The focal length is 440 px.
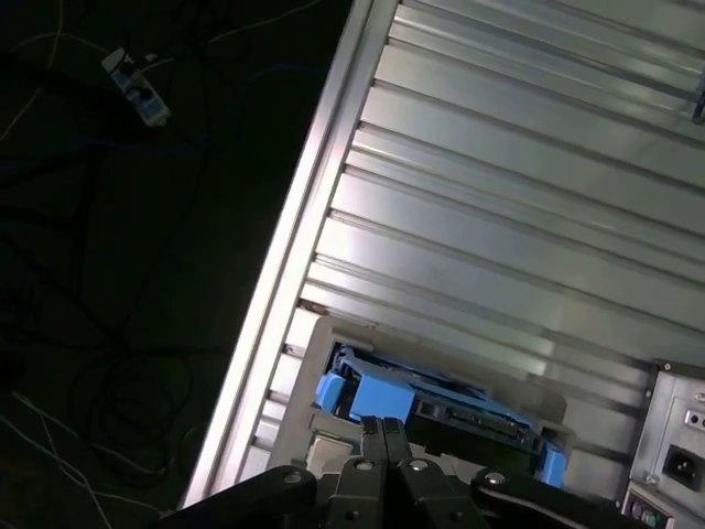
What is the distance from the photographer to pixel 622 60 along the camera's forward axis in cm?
37.9

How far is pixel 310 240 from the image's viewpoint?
14.32 inches

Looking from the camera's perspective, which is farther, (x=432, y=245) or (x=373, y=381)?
(x=432, y=245)

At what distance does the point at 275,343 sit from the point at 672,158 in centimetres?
37.6

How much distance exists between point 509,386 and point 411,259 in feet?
0.432

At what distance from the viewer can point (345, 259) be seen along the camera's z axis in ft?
1.194

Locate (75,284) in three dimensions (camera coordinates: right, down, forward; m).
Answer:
(-0.749, 0.039, 1.166)

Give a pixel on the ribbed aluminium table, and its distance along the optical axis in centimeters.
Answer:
[529,198], 37.0 centimeters

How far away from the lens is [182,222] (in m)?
1.180

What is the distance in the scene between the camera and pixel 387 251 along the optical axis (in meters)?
0.365

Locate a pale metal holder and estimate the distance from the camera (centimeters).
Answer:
[321, 357], 33.9 centimeters

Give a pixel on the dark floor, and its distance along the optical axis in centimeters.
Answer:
(122, 277), 116.9 centimeters

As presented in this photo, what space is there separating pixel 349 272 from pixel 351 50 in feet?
0.625

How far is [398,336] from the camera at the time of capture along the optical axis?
0.362 meters

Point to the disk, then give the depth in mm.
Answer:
[463,417], 207 mm

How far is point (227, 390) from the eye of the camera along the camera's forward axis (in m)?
0.356

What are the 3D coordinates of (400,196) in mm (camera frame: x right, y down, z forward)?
(40, -62, 368)

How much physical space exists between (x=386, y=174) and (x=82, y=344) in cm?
113.4

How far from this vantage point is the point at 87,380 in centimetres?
116.4

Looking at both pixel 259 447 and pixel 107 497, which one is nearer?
pixel 259 447

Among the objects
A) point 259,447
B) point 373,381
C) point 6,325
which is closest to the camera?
point 373,381
